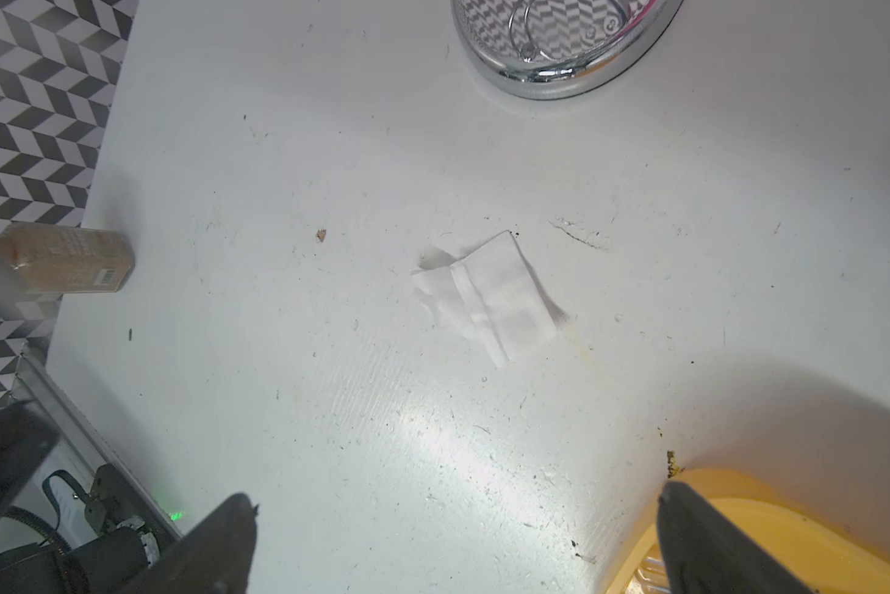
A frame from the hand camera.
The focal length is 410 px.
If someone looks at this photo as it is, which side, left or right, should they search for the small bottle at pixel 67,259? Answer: left
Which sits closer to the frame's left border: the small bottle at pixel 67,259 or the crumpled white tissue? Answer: the small bottle
